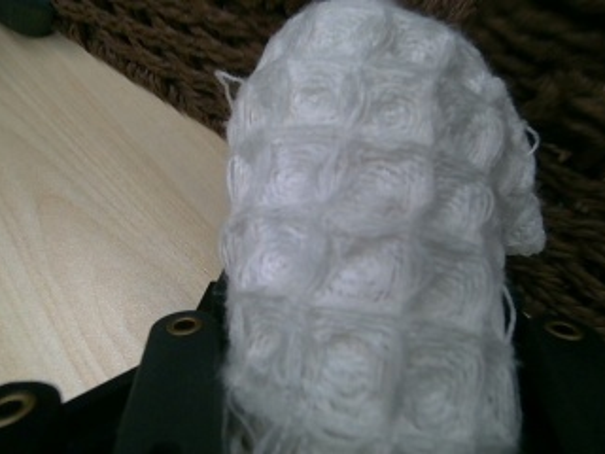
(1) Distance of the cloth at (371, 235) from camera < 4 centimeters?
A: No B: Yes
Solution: A
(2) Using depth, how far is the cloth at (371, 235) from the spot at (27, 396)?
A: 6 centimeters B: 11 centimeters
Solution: A
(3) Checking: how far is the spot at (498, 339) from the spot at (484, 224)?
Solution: 2 centimeters
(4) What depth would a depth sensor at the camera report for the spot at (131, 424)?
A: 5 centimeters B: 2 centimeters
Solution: A
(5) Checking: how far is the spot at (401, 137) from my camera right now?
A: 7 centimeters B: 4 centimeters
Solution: A
